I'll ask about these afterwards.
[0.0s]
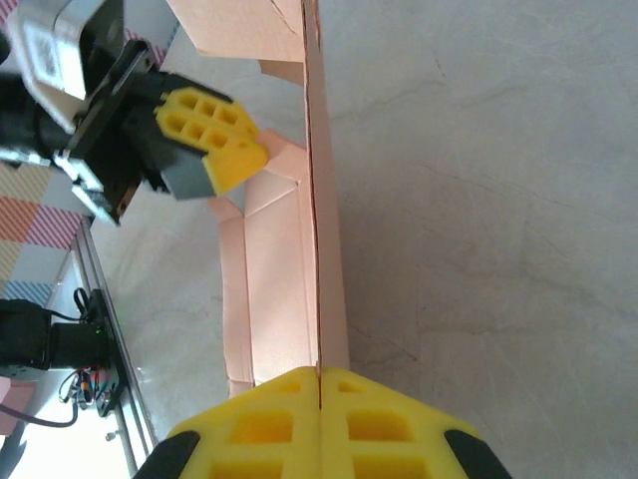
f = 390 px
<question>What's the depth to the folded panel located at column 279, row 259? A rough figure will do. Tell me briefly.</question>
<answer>0.27 metres.</answer>
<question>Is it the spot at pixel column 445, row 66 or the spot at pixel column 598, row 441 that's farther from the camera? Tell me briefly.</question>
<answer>Looks like the spot at pixel column 445, row 66.</answer>
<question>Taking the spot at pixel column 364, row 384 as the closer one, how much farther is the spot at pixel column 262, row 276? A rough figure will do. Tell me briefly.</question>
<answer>Roughly 0.21 metres.</answer>
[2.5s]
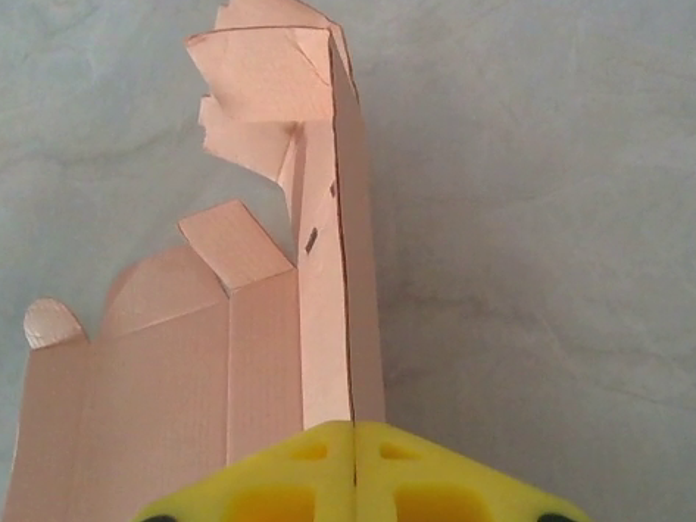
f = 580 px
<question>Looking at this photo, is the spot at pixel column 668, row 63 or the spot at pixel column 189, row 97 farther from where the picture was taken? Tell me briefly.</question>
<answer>Farther: the spot at pixel column 189, row 97</answer>
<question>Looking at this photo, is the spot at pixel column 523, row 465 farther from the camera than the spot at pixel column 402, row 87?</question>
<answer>No.</answer>
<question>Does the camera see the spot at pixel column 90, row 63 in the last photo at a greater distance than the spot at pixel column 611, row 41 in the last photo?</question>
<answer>Yes.</answer>
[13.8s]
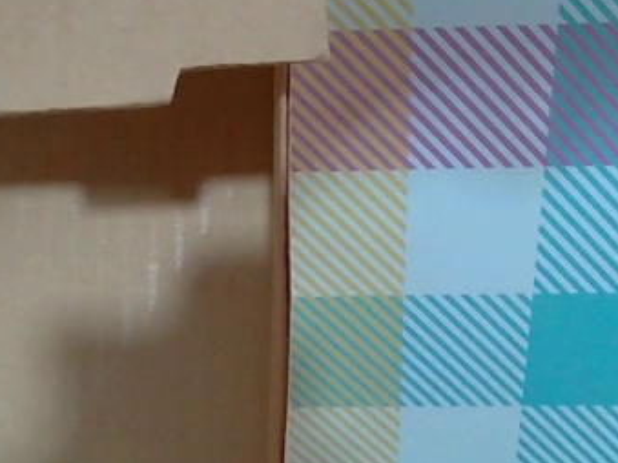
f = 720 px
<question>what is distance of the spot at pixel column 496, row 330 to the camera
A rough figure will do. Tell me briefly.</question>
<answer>Close to 0.51 metres.</answer>
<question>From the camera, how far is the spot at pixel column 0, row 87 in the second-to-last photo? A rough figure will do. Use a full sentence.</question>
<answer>The camera is 0.46 metres from the spot at pixel column 0, row 87 in the second-to-last photo.</answer>
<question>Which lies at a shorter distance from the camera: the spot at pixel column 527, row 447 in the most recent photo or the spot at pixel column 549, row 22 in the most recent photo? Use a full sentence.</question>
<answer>The spot at pixel column 549, row 22 in the most recent photo sits closer.</answer>
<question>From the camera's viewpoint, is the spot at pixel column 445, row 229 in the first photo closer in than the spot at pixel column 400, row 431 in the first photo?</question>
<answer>No.</answer>
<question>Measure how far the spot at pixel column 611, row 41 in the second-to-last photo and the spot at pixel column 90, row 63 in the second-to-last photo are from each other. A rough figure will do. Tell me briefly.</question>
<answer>It comes to 0.34 metres.</answer>
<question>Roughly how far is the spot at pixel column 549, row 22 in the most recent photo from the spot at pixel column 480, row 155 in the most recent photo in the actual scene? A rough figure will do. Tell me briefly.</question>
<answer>Looks like 0.09 metres.</answer>
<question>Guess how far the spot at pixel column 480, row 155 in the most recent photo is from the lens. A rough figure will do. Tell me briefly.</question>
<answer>That's 0.47 metres.</answer>
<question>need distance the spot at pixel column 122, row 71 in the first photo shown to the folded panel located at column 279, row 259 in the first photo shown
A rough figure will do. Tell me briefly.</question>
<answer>About 0.15 metres, straight-line.</answer>
